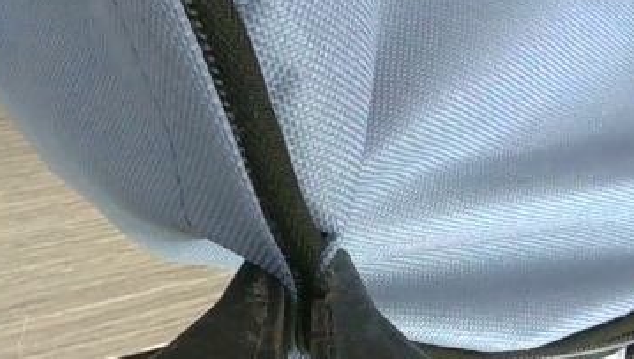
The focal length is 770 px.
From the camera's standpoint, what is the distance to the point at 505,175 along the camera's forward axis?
18.6cm

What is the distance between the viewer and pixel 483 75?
19.2cm

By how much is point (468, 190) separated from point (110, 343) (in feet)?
0.620

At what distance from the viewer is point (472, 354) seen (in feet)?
0.576

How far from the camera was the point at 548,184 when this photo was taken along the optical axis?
19.1cm

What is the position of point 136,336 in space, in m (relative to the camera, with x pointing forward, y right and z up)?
(0.317, -0.075, -0.065)

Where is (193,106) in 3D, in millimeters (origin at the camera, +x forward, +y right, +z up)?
(112, -18, 11)

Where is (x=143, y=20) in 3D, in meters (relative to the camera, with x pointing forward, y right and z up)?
(0.108, -0.025, 0.023)

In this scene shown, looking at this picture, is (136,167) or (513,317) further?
(513,317)

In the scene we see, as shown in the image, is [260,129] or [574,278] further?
[574,278]

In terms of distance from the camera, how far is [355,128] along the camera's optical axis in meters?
0.127

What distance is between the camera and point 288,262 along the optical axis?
12.1 cm

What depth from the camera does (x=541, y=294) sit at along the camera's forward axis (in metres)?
0.183

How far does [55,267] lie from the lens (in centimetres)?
28.3

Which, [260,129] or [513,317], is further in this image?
[513,317]

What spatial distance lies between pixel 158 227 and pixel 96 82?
0.087 ft

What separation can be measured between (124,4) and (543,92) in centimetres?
12.8

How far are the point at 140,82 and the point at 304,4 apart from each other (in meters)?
0.028

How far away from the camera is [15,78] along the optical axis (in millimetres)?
135

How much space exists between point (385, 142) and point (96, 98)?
0.070 meters

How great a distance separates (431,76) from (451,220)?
3.5 centimetres
